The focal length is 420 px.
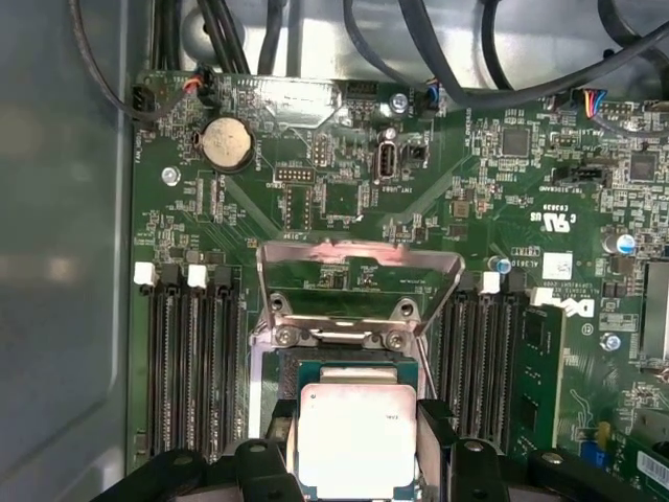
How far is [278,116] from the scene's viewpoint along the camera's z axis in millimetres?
177

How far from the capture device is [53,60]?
0.126 metres

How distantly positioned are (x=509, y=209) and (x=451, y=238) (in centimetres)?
2.9

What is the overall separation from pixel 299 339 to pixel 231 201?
6.6 cm

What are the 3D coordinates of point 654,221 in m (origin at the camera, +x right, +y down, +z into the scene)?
(0.145, -0.016, 0.184)

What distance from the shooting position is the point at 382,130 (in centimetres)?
17.8

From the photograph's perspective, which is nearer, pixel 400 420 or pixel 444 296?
pixel 400 420

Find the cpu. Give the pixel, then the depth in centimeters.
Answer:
[356,438], 15.2 centimeters

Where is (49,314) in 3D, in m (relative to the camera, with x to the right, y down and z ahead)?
(-0.090, 0.018, 0.130)

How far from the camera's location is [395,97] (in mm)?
177

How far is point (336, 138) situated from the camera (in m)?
0.178

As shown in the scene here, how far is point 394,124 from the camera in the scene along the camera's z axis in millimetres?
178

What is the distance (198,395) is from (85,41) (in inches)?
5.49

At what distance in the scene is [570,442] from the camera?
0.616 feet

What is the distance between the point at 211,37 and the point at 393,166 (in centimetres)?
10.2

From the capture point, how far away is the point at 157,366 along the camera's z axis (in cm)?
17.7

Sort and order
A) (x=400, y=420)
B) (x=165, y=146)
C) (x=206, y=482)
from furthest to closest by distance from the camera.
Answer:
(x=165, y=146) → (x=400, y=420) → (x=206, y=482)

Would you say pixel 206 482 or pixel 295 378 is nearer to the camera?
pixel 206 482
